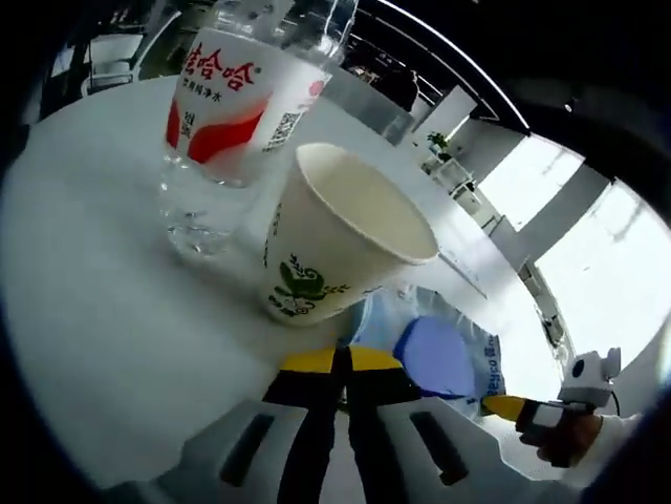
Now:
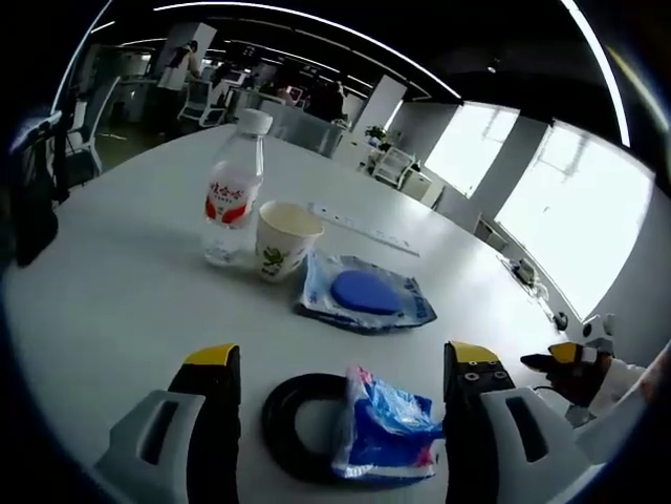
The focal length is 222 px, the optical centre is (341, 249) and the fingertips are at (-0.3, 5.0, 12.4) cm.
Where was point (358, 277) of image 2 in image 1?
[435, 331]
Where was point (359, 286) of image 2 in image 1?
[435, 349]
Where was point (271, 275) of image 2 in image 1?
[285, 313]
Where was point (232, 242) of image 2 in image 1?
[221, 216]
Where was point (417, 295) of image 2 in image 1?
[495, 370]
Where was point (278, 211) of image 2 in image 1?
[341, 175]
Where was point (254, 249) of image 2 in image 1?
[261, 248]
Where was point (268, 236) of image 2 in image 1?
[308, 234]
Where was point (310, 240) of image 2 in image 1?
[409, 272]
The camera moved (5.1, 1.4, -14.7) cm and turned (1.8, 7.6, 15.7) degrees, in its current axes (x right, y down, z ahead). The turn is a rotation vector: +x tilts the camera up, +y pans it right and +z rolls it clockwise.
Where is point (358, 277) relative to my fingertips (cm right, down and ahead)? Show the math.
Same point in image 1: (435, 331)
Lens distortion: too large to triangulate
Depth: about 32.6 cm
Right of the camera = (x - centre x) * depth / focal length = (358 - 341) * 32.6 / 222 = 2.5 cm
Down from the camera = (y - centre y) * depth / focal length = (277 - 249) * 32.6 / 222 = 4.1 cm
Offset = (right, down, depth) - fingertips = (2.5, 4.1, 32.6) - (-0.3, 5.0, 12.4) = (2.8, -0.9, 20.2) cm
If I closed now, would that point be between the fingertips? no
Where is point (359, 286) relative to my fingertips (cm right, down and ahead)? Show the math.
Same point in image 1: (435, 349)
Lens distortion: too large to triangulate
Depth: about 31.2 cm
Right of the camera: about 2.4 cm
Down from the camera: about 5.1 cm
Offset = (right, down, depth) - fingertips = (2.4, 5.1, 31.2) - (-0.3, 5.0, 12.4) = (2.7, 0.1, 18.8) cm
If I closed now, would that point be between the fingertips? no
